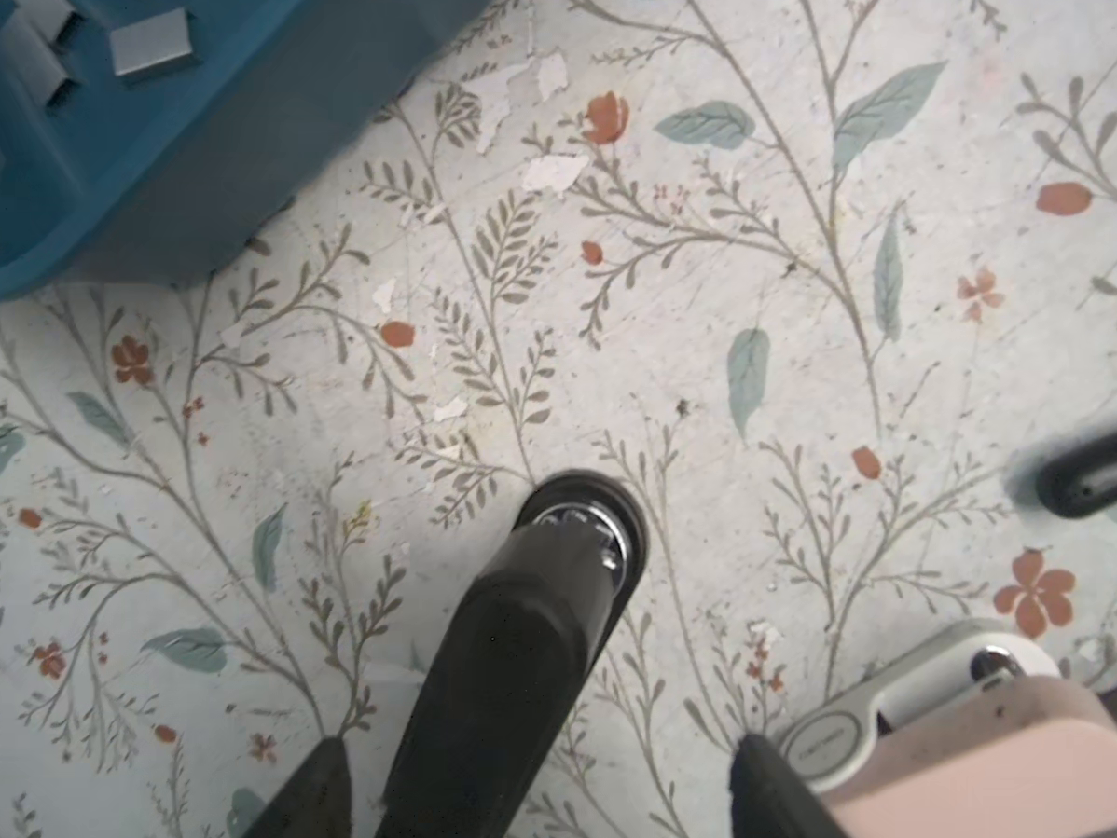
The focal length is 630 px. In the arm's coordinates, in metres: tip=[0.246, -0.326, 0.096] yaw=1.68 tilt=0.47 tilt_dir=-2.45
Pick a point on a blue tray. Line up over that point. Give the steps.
Blue tray: pixel (224, 145)
Where the gripper would land: (613, 583)
Offset right in the image ≈ -0.075 m
Offset up in the image ≈ 0.102 m
Image right, in the arm's axes = (cos(yaw), sin(yaw)) = (cos(1.68), sin(1.68)) = (-0.109, 0.994)
Image up, in the arm's axes = (-sin(yaw), cos(yaw)) = (-0.994, -0.109)
Move = offset right × image right + offset up × image up = -0.075 × (-0.109, 0.994) + 0.102 × (-0.994, -0.109) = (-0.093, -0.086) m
Goal = tip + move = (0.246, -0.326) + (-0.093, -0.086) = (0.153, -0.412) m
Distance to move = √((-0.093)² + (-0.086)²) = 0.127 m
Lined up already (within 0.02 m)? 0.127 ≥ 0.02, so no
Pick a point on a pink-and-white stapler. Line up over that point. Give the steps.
Pink-and-white stapler: pixel (979, 775)
Where the gripper would land: (613, 583)
Offset right in the image ≈ 0.078 m
Offset up in the image ≈ -0.019 m
Image right, in the arm's axes = (cos(yaw), sin(yaw)) = (cos(1.68), sin(1.68)) = (-0.109, 0.994)
Image up, in the arm's axes = (-sin(yaw), cos(yaw)) = (-0.994, -0.109)
Move = offset right × image right + offset up × image up = 0.078 × (-0.109, 0.994) + (-0.019) × (-0.994, -0.109) = (0.010, 0.080) m
Goal = tip + move = (0.246, -0.326) + (0.010, 0.080) = (0.256, -0.246) m
Distance to move = √(0.010² + 0.080²) = 0.081 m
Lined up already (within 0.02 m)? 0.081 ≥ 0.02, so no
